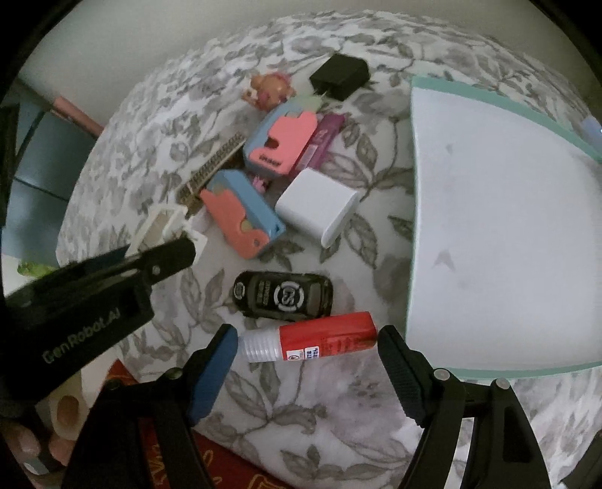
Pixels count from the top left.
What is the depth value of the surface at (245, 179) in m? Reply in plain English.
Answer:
The camera is 0.151 meters from the surface at (245, 179).
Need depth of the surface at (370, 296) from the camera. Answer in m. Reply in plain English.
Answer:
Estimated at 0.146 meters.
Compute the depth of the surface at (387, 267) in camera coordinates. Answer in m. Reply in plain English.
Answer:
Roughly 0.146 meters.
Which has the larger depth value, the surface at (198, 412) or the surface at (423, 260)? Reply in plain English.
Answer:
It would be the surface at (423, 260).
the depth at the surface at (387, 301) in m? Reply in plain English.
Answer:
0.142 meters from the camera.
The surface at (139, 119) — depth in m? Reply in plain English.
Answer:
About 0.318 meters.
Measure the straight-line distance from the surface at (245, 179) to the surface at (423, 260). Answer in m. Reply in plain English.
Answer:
About 0.132 meters apart.
